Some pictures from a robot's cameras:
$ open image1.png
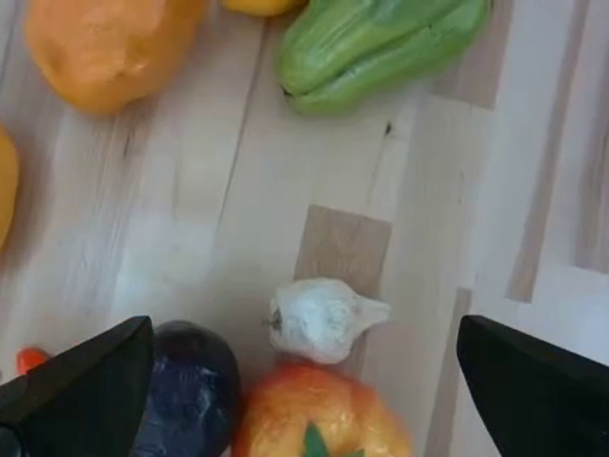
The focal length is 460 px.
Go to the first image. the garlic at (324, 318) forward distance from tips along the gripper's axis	8 centimetres
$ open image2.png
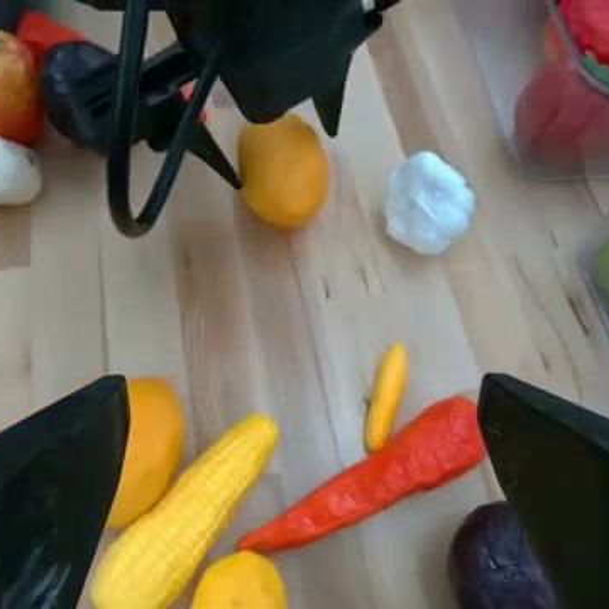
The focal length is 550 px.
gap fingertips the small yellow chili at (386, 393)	22 centimetres
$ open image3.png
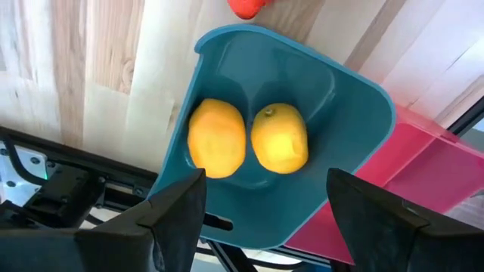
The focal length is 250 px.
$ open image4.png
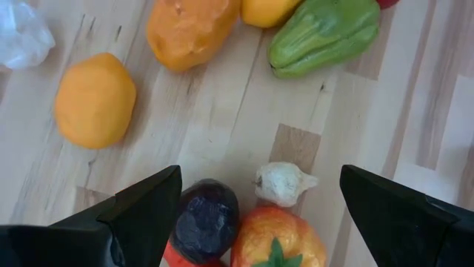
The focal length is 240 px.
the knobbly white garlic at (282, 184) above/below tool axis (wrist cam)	5 centimetres down
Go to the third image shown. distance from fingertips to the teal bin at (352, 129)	13 centimetres
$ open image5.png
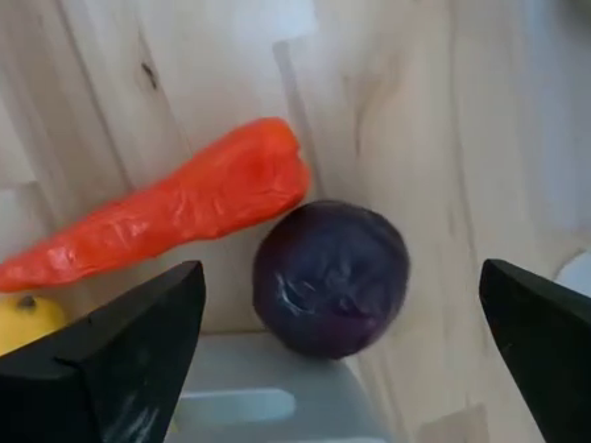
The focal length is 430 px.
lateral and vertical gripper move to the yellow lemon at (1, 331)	12 centimetres to the left / 4 centimetres down
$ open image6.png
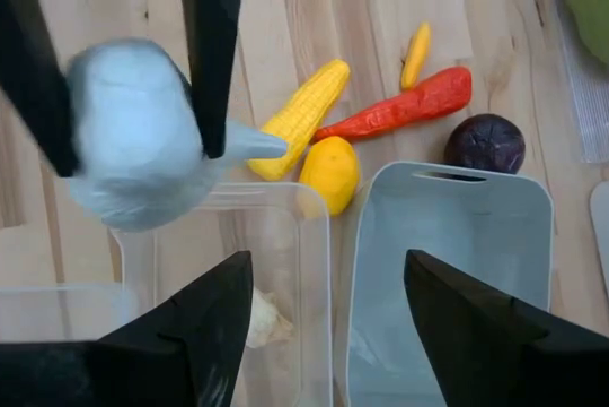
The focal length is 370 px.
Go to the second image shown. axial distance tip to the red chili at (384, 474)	13 centimetres
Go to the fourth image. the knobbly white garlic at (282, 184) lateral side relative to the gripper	right
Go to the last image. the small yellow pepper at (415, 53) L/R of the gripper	right
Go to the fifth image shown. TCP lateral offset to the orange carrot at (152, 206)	7 centimetres to the left
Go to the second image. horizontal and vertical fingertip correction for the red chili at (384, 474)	6 centimetres to the right / 12 centimetres down
